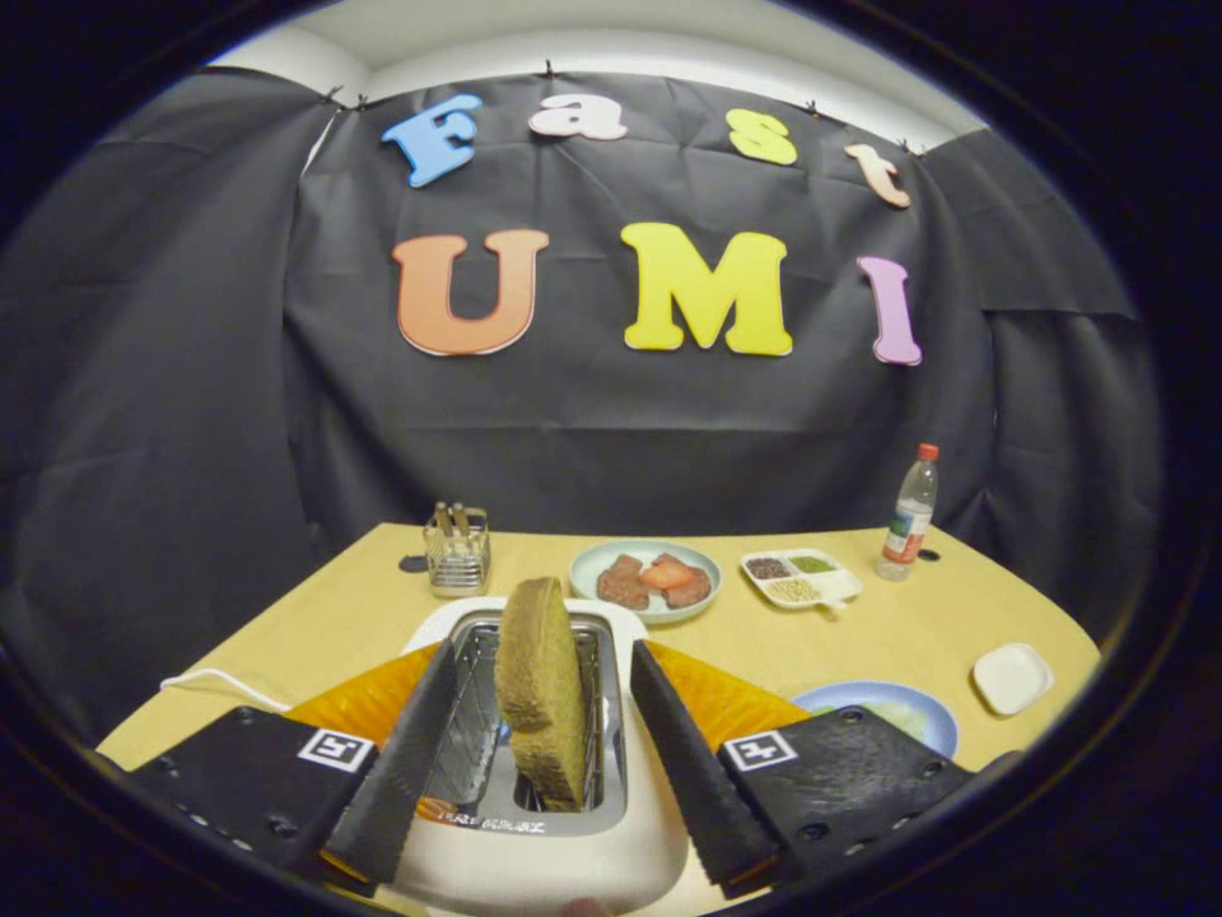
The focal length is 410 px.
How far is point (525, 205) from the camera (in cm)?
65.1
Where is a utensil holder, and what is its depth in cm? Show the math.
Position in the image: (457, 550)
Edges: (425, 556), (489, 550)
Apparent size = sqrt((489 - 425)^2 + (556 - 550)^2) = 64 px
Actual size: about 8.1 cm
Distance from the camera = focal length * actual size / apparent size = 410 * 8.1 / 64 = 51.9 cm
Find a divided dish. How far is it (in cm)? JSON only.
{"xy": [800, 577], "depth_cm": 47.8}
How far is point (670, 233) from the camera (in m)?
0.655
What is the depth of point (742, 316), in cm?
68.9
